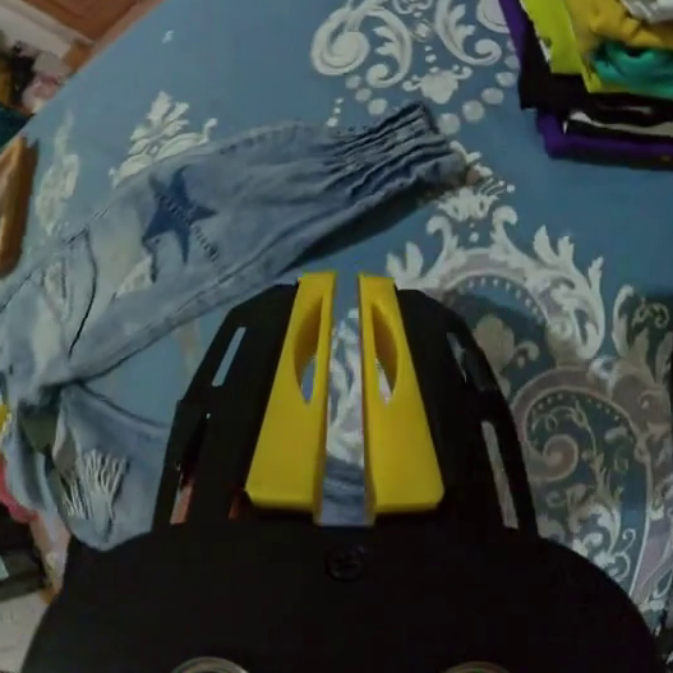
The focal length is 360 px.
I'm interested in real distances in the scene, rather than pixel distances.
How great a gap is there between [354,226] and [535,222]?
0.161 metres

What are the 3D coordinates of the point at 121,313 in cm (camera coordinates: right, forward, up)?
(-31.8, 48.1, 2.6)

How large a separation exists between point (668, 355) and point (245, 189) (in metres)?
0.432

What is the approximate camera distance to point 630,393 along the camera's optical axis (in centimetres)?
22.3

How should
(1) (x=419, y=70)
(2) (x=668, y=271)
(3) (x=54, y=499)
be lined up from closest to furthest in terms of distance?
(2) (x=668, y=271) → (1) (x=419, y=70) → (3) (x=54, y=499)

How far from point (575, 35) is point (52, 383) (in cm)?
82.8

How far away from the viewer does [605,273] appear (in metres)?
0.230

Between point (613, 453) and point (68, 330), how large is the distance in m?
0.793

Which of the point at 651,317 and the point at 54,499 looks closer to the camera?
the point at 651,317

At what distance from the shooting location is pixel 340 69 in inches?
12.91

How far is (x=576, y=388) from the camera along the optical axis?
243mm

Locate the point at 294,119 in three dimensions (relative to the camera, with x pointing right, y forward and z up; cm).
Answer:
(-4.9, 35.3, 24.0)

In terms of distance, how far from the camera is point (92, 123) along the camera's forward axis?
575 mm

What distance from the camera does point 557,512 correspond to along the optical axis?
24.5 centimetres

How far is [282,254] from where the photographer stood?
0.354 meters

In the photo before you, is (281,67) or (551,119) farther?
(281,67)

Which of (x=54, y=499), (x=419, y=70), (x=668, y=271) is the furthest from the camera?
(x=54, y=499)

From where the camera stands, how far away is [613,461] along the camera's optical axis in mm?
227

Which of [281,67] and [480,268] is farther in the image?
[281,67]

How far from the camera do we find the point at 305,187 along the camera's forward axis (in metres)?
0.334

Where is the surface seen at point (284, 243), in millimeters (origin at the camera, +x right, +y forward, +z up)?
(-54, 354, 94)

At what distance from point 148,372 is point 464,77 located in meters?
0.514

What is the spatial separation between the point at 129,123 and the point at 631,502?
2.775 ft
